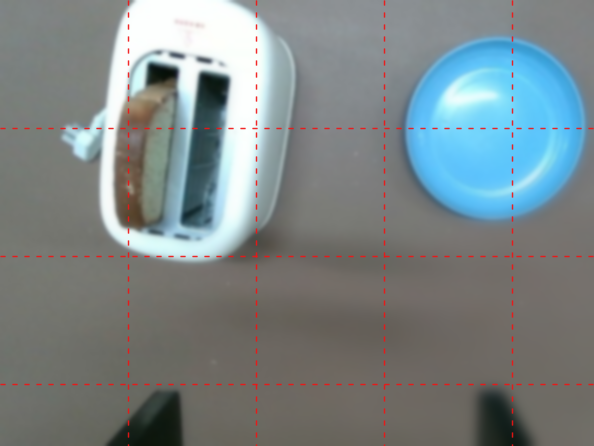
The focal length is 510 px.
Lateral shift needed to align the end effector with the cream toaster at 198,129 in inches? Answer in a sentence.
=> It comes to 5.1 in left.
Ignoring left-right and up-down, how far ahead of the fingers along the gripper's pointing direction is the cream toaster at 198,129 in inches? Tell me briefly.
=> Roughly 10.8 in.
